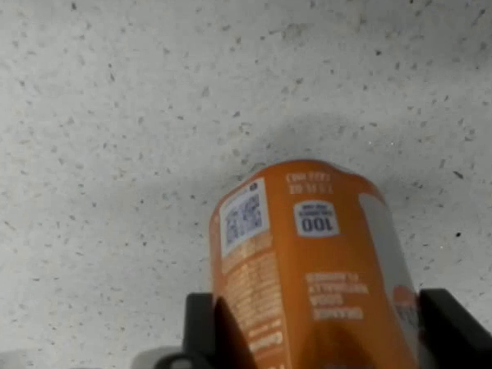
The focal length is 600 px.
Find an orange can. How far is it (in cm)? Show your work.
Location: (326, 299)
Opposite edges: (232, 330), (415, 297)
Size in pixels = √((415 − 232)² + (330 − 297)²) = 186 px
True size ≈ 4.6 cm
Depth = focal length × true size / size in pixels = 600 × 4.6 / 186 = 14.8 cm
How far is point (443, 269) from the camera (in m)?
0.298
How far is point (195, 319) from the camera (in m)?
0.148
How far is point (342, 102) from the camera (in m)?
0.237
